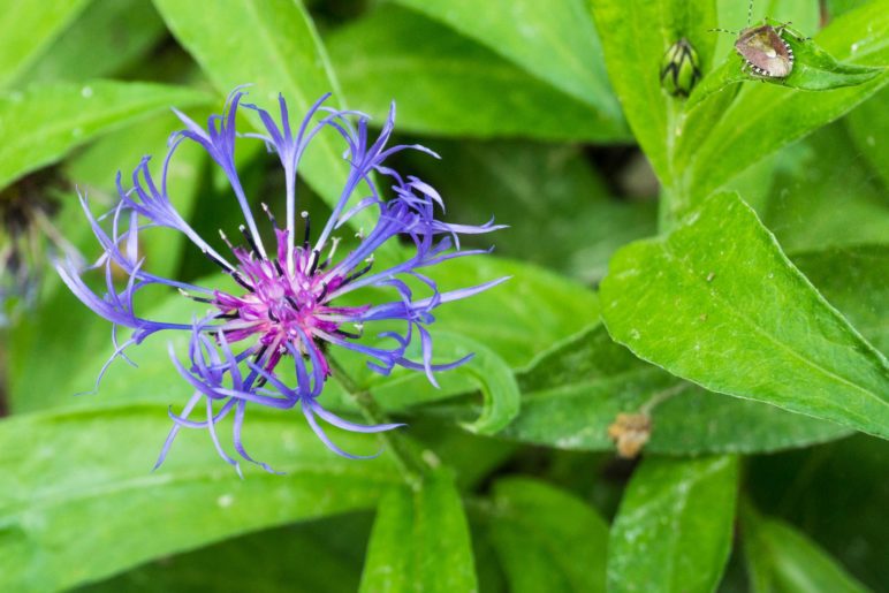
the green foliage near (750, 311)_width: 2 cm.
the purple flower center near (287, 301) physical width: 2 cm.
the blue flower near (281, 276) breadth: 6 cm.
